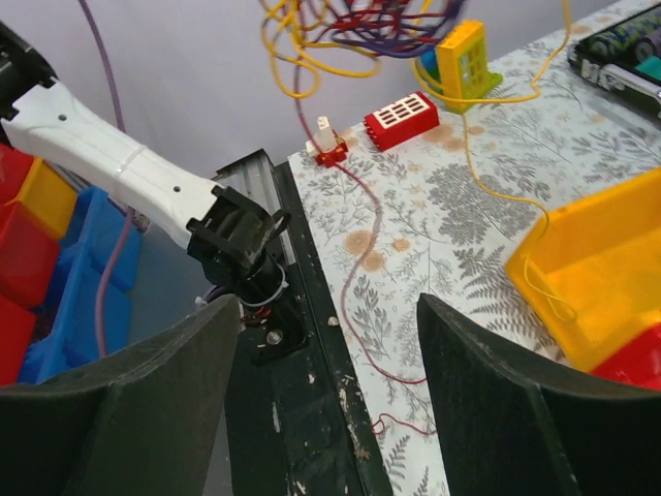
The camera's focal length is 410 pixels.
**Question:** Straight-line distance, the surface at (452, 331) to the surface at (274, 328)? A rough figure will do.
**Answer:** Around 15 in, point to point.

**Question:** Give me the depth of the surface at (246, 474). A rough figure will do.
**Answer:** Somewhere near 15 in.

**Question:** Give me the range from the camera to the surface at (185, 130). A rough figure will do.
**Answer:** Roughly 27 in.

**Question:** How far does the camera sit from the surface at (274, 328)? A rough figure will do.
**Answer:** 19 in, roughly.

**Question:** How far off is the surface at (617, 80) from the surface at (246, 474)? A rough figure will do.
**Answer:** Looks like 24 in.

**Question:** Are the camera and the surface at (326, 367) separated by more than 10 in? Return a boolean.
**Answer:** true

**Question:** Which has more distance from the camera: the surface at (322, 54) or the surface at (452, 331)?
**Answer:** The surface at (322, 54) is further away.

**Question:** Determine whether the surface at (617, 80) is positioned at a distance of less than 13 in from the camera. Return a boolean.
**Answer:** false

